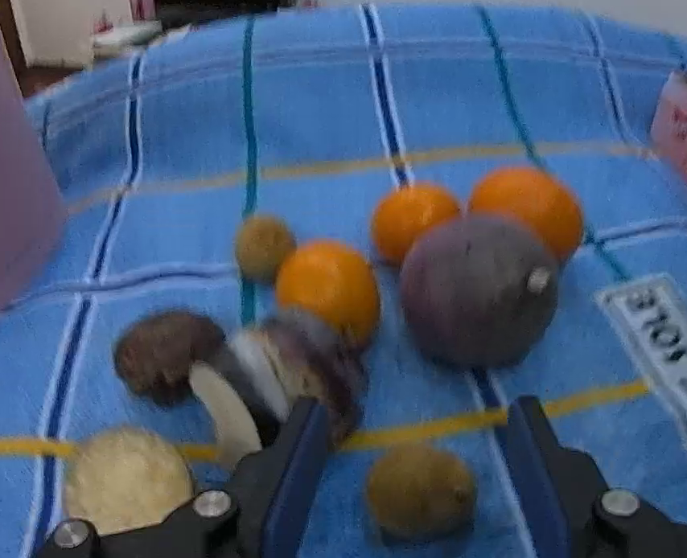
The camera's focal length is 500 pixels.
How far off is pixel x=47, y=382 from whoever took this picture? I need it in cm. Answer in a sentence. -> The camera is separated from pixel x=47, y=382 by 16.7 cm.
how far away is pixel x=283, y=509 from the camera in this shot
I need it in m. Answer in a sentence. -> In this image, the depth of pixel x=283, y=509 is roughly 0.080 m.
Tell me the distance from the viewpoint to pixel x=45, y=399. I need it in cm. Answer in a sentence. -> Pixel x=45, y=399 sits 16.1 cm from the camera.
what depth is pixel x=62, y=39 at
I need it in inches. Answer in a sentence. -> From where the picture was taken, pixel x=62, y=39 is about 108.2 in away.
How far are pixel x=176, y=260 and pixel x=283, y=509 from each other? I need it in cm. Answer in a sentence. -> A straight line from pixel x=176, y=260 to pixel x=283, y=509 would be 15.3 cm long.
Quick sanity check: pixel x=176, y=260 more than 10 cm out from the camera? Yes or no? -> Yes
